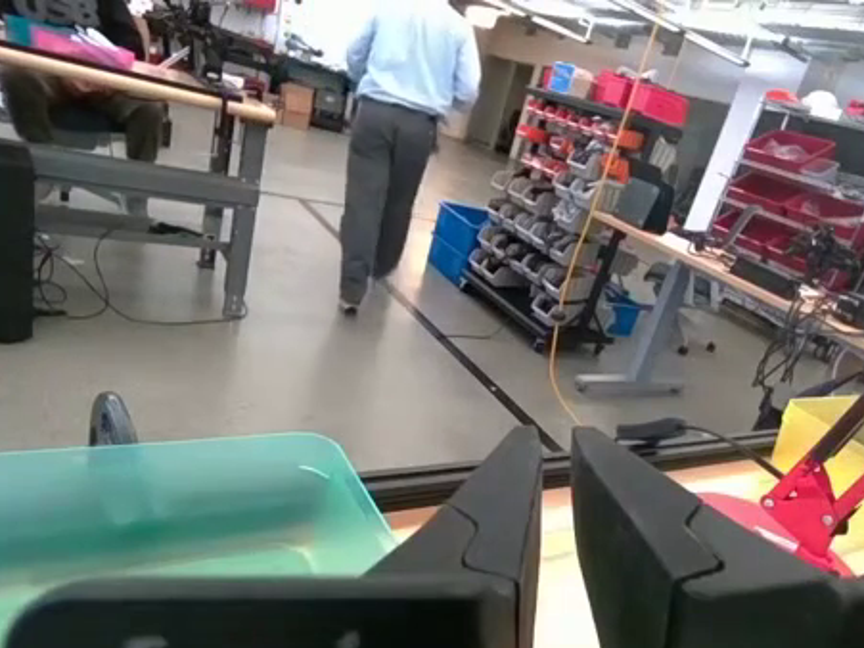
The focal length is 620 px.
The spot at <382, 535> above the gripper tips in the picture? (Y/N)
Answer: N
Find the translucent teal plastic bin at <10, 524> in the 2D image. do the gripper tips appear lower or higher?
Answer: higher
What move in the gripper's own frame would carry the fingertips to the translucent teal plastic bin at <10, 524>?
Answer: left 22.3cm, then down 10.5cm, then forward 12.5cm
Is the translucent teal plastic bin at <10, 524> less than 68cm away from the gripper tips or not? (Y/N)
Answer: Y
